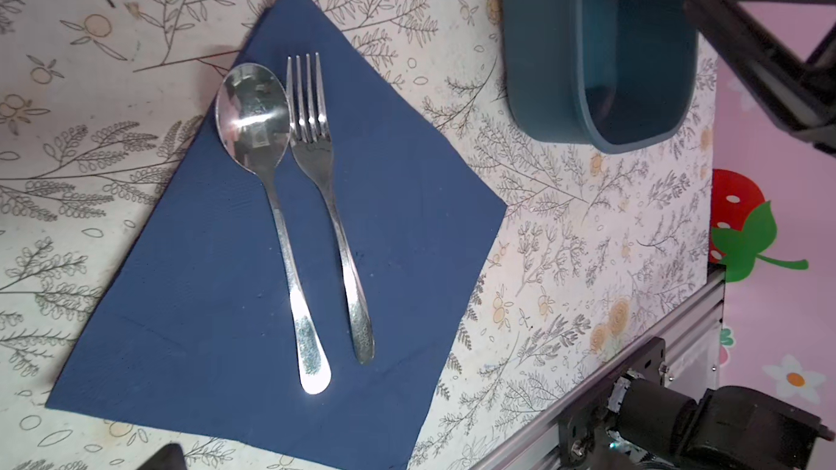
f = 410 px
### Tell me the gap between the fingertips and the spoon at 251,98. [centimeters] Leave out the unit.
15.4

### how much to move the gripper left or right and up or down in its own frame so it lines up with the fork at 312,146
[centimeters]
left 3.9, up 2.9

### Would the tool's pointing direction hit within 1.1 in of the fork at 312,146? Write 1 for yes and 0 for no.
0

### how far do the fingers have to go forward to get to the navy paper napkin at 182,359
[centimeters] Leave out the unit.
8.6

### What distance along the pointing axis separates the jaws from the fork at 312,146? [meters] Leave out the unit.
0.150

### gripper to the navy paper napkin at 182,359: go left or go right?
left

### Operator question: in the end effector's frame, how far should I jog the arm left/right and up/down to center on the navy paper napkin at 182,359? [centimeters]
left 9.5, down 4.8

